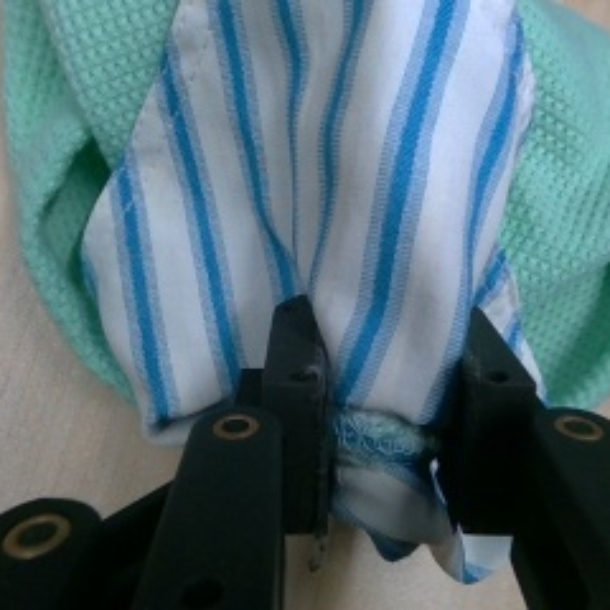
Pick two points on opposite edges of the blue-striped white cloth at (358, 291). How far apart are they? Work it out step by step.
True span ≈ 7.2 cm
Edge pixels: (92, 291), (514, 291)
Span in the image = 514 - 92 = 422 px
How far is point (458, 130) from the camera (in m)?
0.077
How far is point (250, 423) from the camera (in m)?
0.071
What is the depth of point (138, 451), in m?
0.117
